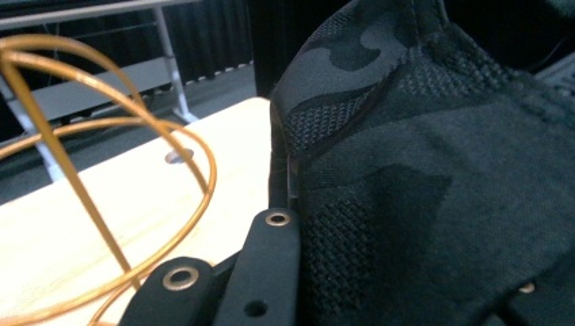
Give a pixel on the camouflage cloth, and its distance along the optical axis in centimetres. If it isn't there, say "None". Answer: <421, 189>, 6.2 centimeters
